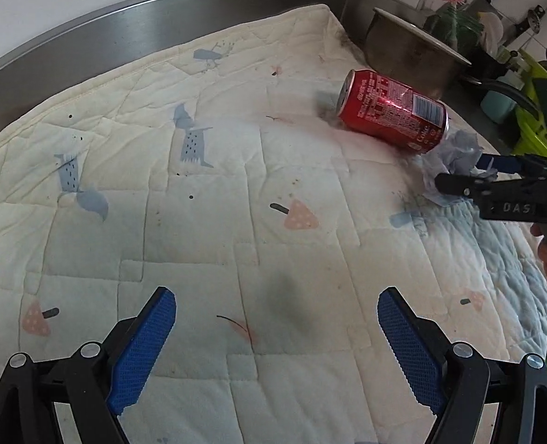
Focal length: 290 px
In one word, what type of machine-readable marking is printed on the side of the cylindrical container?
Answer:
Barcode
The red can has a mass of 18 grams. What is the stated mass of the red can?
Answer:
18 grams
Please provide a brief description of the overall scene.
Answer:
A pale quilted cloth with small blue and reddish motifs covers most of a surface. A red can lies on its side towards the upper right, near a crumpled pale item and a black mechanical gripper, with a metal pot behind them. Two further gripper fingers, black with blue inner pads, are visible at the bottom of the view.
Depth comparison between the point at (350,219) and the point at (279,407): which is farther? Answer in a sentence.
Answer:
In this photo, of the point at (350,219) and the point at (279,407), the more distant one is the point at (350,219).
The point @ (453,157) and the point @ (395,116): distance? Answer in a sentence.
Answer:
The Euclidean distance from the point @ (453,157) to the point @ (395,116) measures 7 centimetres.
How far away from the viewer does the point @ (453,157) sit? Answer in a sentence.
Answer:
Seen from the camera, the point @ (453,157) lies at a depth of 22 centimetres.
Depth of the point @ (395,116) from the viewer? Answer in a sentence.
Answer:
Seen from the camera, the point @ (395,116) lies at a depth of 24 centimetres.
